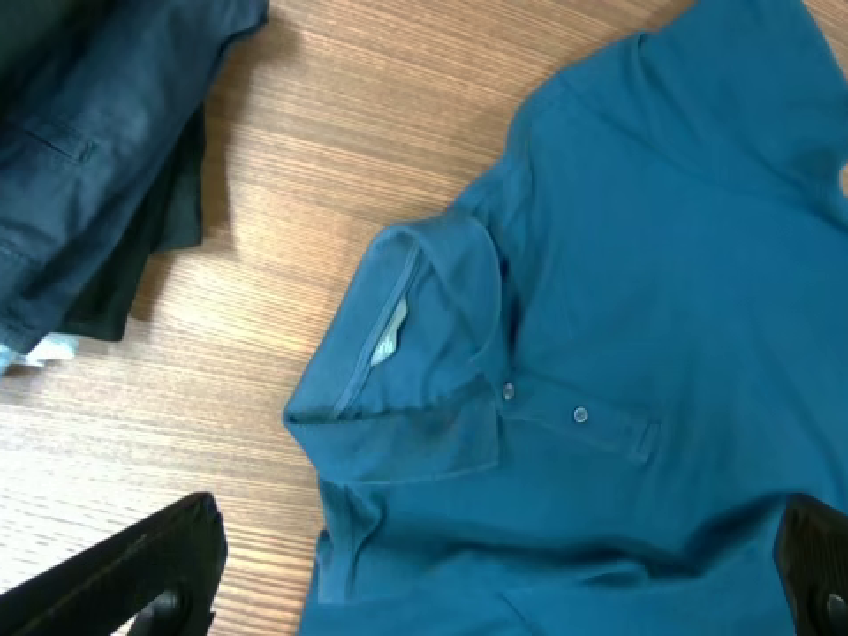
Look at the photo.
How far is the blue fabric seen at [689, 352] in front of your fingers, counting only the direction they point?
31.8 centimeters
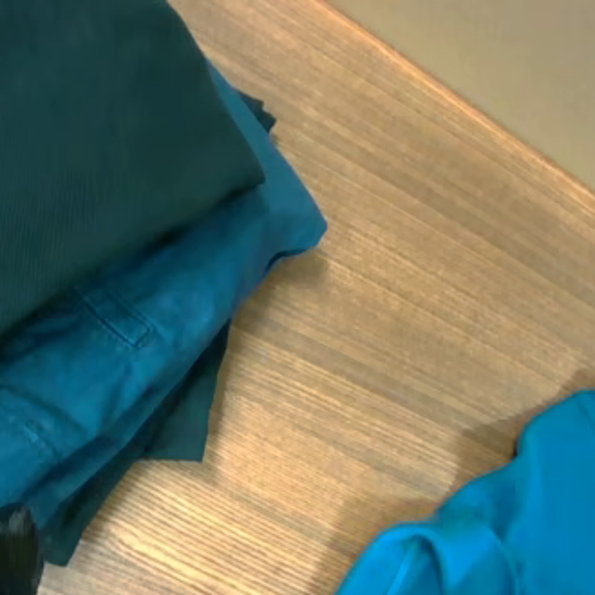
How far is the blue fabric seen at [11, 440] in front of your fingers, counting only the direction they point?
10.1 centimeters
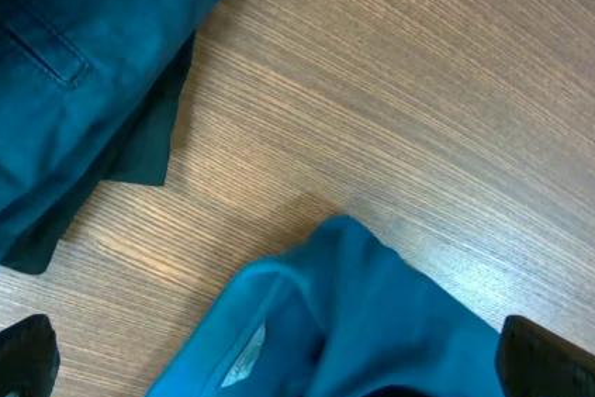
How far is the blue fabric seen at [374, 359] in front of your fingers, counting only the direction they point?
11.5 centimeters
